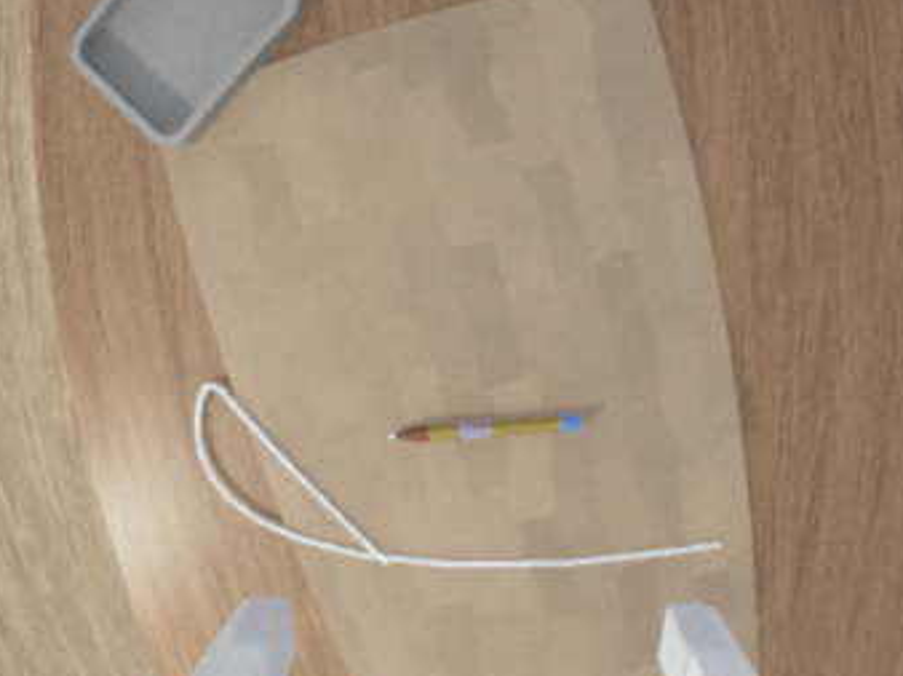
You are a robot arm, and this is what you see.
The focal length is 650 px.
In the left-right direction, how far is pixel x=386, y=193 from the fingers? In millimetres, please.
left by 58 mm

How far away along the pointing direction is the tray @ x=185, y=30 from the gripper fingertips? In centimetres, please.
28.1 cm

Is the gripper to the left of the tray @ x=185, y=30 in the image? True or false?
false

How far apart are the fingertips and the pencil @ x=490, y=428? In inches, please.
10.9 in

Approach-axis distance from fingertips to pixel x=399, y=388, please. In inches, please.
11.1 in

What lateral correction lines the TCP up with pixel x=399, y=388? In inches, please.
left by 2.0 in

